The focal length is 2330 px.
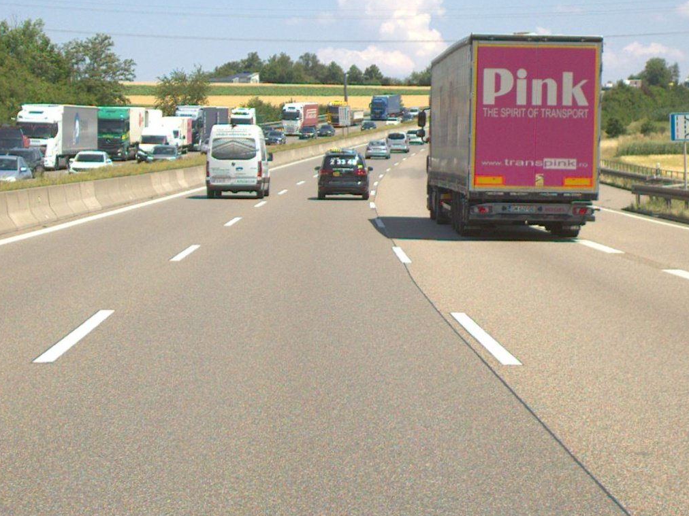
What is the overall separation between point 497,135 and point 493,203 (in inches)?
53.5

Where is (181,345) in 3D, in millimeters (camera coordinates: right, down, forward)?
(-1348, 724, 19304)

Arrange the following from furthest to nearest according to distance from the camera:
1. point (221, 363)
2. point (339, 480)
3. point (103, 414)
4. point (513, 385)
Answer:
point (221, 363) → point (513, 385) → point (103, 414) → point (339, 480)

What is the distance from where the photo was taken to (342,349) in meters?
18.9

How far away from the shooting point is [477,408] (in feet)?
48.2

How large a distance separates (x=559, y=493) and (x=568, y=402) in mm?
4204

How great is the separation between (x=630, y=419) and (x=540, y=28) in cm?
3044

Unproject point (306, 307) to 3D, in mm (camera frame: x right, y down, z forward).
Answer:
(-396, 516, 24501)

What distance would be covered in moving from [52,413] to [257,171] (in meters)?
64.6

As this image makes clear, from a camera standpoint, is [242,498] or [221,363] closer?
[242,498]

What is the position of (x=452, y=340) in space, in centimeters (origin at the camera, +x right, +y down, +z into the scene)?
(92, 70, 1997)

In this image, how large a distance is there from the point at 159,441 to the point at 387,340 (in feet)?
23.9

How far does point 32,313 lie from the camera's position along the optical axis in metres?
23.0

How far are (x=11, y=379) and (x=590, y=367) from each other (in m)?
4.45

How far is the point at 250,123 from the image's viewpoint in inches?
3094

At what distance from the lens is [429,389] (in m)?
16.0

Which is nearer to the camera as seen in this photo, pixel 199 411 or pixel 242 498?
pixel 242 498

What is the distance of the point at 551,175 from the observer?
4425cm

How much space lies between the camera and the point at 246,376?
16.6 m

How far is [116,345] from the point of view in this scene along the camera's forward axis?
757 inches

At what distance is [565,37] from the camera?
144ft

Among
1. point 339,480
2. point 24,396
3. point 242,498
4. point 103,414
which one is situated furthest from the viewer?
point 24,396

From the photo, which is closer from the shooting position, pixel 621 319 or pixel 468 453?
pixel 468 453
